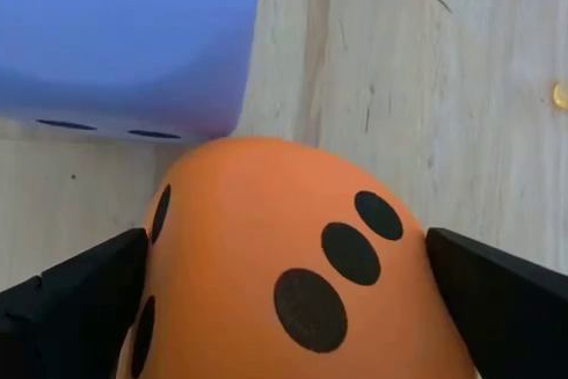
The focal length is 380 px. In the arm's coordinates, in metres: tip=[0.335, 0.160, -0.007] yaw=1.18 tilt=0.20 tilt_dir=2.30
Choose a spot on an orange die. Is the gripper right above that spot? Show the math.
Orange die: at (279, 259)
Spot straight below the gripper: (285, 243)
Offset right in the image ≈ -0.006 m
Offset up in the image ≈ 0.007 m (measured parallel to the ground, though from here the point appears below the landing spot)
Image right, in the arm's axes = (cos(yaw), sin(yaw)) = (cos(1.18), sin(1.18)) = (0.381, 0.925)
Image up, in the arm's axes = (-sin(yaw), cos(yaw)) = (-0.925, 0.381)
Move = offset right × image right + offset up × image up = -0.006 × (0.381, 0.925) + 0.007 × (-0.925, 0.381) = (-0.009, -0.003) m
New position = tip + move = (0.335, 0.160) + (-0.009, -0.003) = (0.326, 0.157) m
Length of the move = √((-0.009)² + (-0.003)²) = 0.009 m
Lined up (within 0.02 m)? 0.009 < 0.02, so yes
